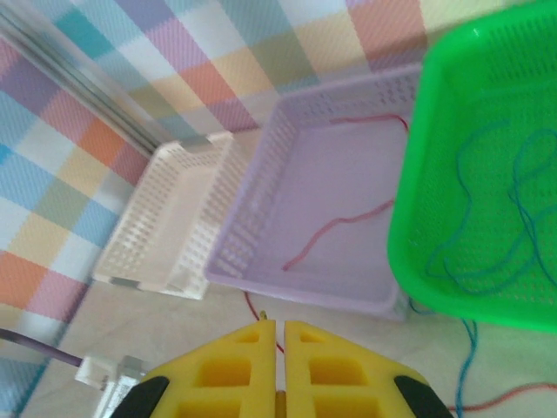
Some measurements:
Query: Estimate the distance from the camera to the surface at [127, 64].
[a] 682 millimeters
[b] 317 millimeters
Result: [a]
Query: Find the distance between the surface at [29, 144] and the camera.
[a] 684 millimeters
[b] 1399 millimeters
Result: [a]
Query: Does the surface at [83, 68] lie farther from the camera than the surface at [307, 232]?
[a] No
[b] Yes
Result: [b]
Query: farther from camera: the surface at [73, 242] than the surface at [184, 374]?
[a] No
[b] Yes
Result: [b]
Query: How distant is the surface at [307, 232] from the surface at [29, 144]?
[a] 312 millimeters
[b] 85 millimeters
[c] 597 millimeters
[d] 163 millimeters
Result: [c]
